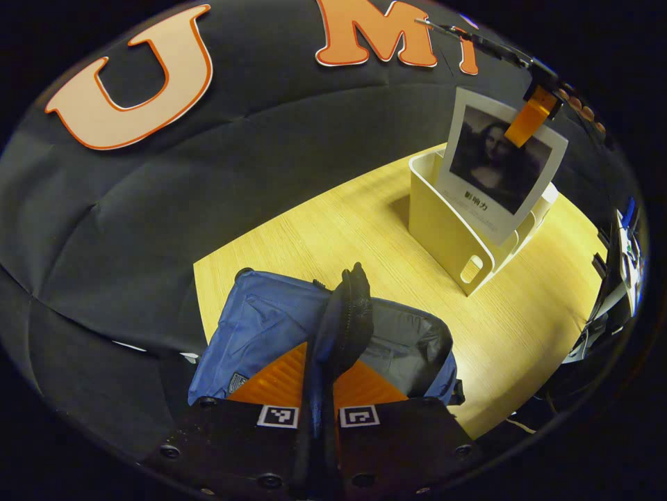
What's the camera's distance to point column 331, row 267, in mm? It's roughly 468 millimeters from the lens.
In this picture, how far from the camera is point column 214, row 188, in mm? The depth is 405 millimeters.
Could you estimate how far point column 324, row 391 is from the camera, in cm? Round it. About 9 centimeters from the camera.
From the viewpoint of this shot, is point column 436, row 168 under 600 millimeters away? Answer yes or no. yes
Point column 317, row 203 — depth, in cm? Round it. 60 centimeters or so.
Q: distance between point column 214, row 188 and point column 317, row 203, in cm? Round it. Best guess: 28 centimeters.
